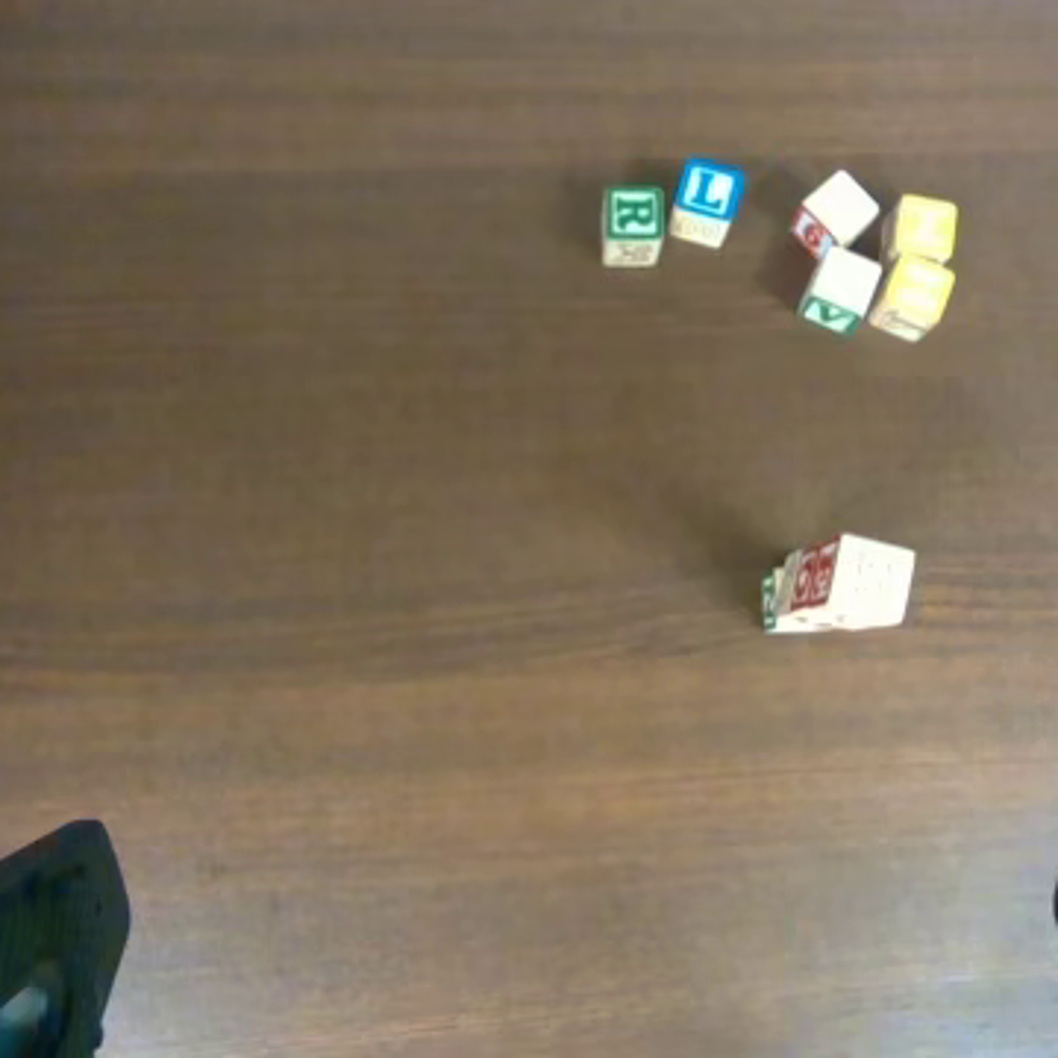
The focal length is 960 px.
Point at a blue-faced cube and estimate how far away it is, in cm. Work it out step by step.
Location: (709, 186)
Opposite edges: (690, 242), (720, 162)
Size in pixels = √((720 - 690)² + (242 - 162)²) = 85 px
True size ≈ 4.3 cm
Distance = focal length · true size / size in pixels = 960 · 4.3 / 85 = 48.6 cm
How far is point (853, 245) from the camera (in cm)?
52.9
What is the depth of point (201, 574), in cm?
47.8
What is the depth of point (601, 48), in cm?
54.3
